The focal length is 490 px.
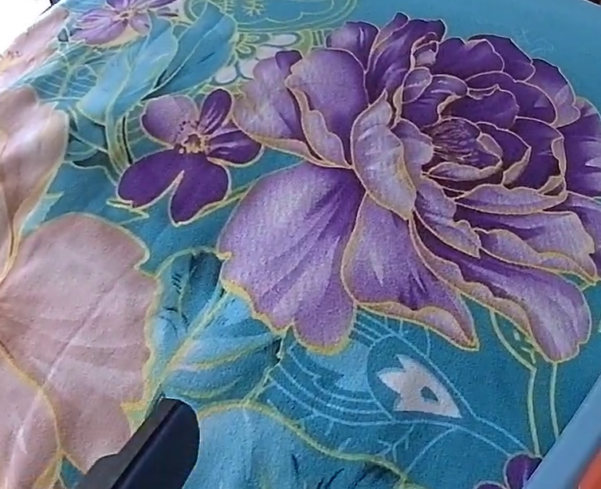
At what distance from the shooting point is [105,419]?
0.156 meters

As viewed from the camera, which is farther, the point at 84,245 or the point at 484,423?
the point at 84,245

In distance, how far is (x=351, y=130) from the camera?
0.727ft

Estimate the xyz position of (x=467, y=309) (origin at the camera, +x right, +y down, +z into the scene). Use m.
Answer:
(0.061, 0.024, 0.170)

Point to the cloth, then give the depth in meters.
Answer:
[308, 191], 0.205 meters

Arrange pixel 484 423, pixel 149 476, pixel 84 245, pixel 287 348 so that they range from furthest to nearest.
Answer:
pixel 84 245 → pixel 287 348 → pixel 484 423 → pixel 149 476

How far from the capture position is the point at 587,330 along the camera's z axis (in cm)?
16.0

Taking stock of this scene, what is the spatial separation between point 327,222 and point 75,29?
0.244 metres

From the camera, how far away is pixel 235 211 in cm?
20.2

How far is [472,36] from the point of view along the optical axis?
10.36 inches

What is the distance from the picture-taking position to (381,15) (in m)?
0.279

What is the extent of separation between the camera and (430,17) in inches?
10.88

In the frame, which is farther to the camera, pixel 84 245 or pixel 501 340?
pixel 84 245

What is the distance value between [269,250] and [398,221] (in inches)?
2.08

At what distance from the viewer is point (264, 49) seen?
26.3 centimetres

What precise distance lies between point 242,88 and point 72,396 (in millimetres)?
165

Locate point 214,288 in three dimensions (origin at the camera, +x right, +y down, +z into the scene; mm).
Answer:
(-33, 16, 184)

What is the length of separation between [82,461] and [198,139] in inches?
5.76
